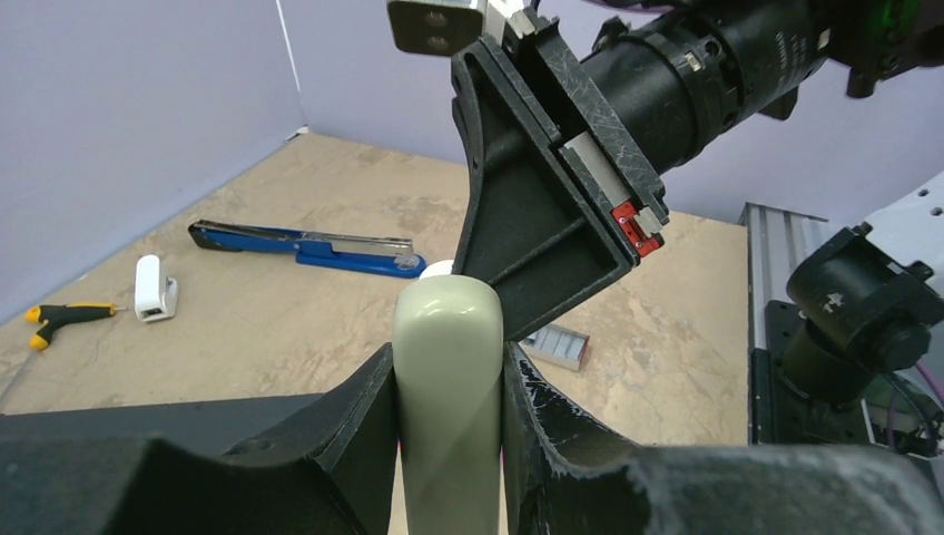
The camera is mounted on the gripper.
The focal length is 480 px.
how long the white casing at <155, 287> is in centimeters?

6.8 cm

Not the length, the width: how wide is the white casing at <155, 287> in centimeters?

4.1 cm

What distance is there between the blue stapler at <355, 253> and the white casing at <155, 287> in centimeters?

20.1 cm

